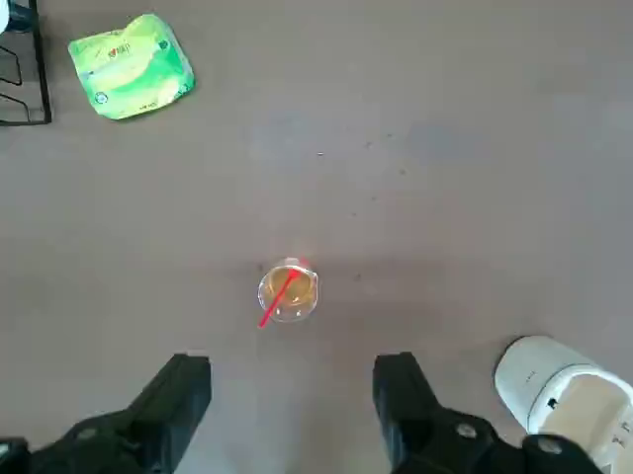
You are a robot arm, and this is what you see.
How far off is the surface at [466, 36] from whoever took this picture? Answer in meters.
approx. 0.549 m

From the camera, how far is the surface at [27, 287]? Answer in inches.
approx. 23.6 in

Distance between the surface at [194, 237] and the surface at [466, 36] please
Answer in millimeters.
approx. 501 mm

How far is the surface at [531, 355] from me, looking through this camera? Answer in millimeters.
approx. 558 mm

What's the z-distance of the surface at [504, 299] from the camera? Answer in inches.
approx. 23.8 in

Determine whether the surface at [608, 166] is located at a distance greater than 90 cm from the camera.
nope

